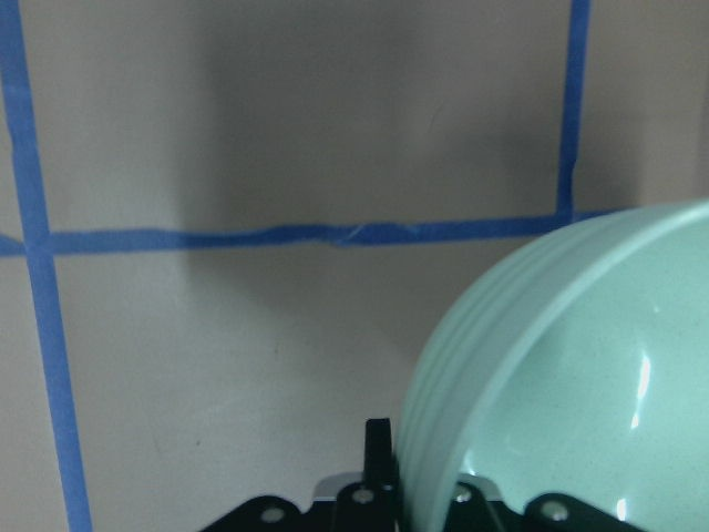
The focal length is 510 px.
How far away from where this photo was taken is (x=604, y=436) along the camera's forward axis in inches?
6.76

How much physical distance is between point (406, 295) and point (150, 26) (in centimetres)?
15.8

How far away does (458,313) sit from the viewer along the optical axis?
0.150 meters

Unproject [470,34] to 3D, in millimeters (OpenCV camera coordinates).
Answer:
(50, -103, 228)

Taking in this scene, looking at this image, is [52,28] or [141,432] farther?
[141,432]

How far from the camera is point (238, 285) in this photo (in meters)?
0.231

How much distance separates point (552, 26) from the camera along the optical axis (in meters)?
0.234

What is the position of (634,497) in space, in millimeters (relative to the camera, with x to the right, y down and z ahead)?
(93, 77, 173)

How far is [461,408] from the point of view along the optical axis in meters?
0.115

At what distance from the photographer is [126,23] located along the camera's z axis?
200 millimetres

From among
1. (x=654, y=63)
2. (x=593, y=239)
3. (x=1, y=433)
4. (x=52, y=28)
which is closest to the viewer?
(x=593, y=239)

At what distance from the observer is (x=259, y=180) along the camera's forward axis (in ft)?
0.732

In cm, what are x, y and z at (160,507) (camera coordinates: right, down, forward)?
(-9.5, 11.5, 24.7)

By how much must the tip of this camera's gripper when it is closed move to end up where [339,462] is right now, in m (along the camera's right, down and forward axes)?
(-0.021, 0.041, 0.099)

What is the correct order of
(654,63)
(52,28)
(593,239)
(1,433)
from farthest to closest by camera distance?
(654,63), (1,433), (52,28), (593,239)

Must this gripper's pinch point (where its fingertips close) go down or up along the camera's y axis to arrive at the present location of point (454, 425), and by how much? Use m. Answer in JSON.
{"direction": "up", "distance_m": 0.023}

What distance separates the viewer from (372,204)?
0.774 ft

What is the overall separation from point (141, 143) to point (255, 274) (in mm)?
72

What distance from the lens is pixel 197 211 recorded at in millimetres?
221

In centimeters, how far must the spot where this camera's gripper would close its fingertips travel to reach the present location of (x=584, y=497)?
6.8

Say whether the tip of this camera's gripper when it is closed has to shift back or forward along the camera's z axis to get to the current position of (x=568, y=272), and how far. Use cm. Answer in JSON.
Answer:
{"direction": "back", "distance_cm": 4.2}

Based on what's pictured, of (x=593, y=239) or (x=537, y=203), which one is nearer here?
(x=593, y=239)

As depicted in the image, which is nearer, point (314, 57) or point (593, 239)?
point (593, 239)

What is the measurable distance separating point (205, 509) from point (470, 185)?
203 mm

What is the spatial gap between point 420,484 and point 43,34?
20.8 cm

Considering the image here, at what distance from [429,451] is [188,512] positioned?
7.19 inches

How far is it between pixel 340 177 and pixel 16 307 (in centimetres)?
14.7
